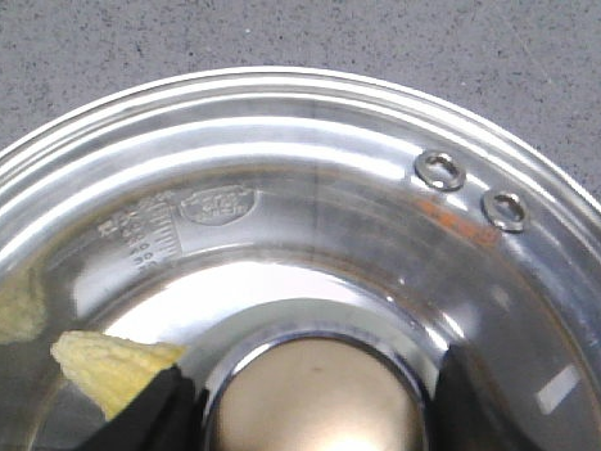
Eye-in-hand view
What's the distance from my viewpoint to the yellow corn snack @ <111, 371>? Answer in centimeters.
About 22.1cm.
